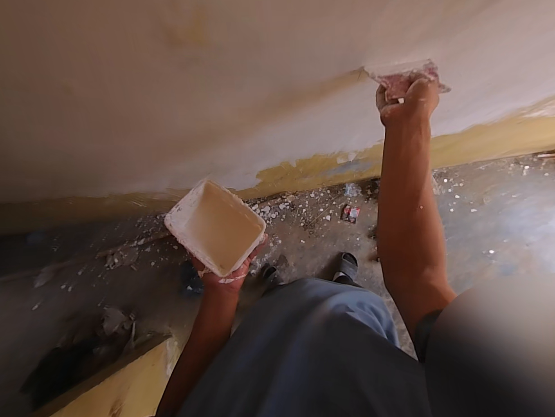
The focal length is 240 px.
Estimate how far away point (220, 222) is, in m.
0.42
